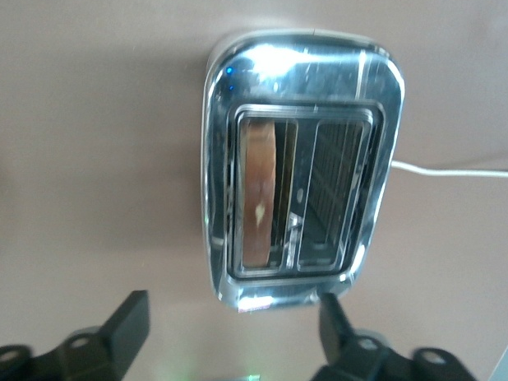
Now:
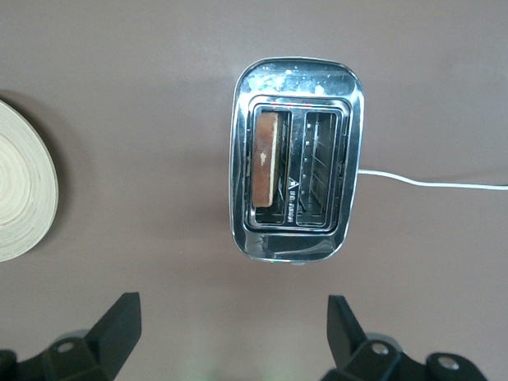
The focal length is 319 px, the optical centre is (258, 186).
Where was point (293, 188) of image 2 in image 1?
[296, 227]
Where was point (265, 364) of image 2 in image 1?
[249, 359]
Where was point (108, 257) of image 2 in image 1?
[50, 275]
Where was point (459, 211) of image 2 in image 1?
[467, 198]
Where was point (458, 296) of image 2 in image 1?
[451, 281]
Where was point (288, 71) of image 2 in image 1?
[292, 58]
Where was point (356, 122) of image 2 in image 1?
[389, 132]
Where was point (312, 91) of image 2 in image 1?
[330, 92]
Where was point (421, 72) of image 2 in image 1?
[449, 31]
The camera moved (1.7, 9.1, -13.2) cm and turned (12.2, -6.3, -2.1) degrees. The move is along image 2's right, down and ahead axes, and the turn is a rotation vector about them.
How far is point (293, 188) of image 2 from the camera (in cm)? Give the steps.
In image 1: (296, 227)
Lens distortion: small
Corrected for the turn = (296, 227) rotated by (-12.2, 6.3, 2.1) degrees = (332, 303)
Disparity in y = 303 − 188 = 115 px
Pixels from centre = 303 − 186 = 117 px
Depth = (focal length × move down − pixels from centre × move ahead) ÷ disparity = (319 × 9.1 − 117 × (-13.2)) ÷ 115 = (2902.9 − (-1544.4)) ÷ 115 = 4447.3 ÷ 115 = 38.7 cm
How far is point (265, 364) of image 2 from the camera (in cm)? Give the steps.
In image 1: (249, 359)
Lens distortion: small
Corrected for the turn = (249, 359) rotated by (-12.2, 6.3, 2.1) degrees = (277, 461)
Disparity in y = 461 − 364 = 97 px
Pixels from centre = 461 − 186 = 275 px
Depth = (focal length × move down − pixels from centre × move ahead) ÷ disparity = (319 × 9.1 − 275 × (-13.2)) ÷ 97 = (2902.9 − (-3630)) ÷ 97 = 6532.9 ÷ 97 = 67.3 cm
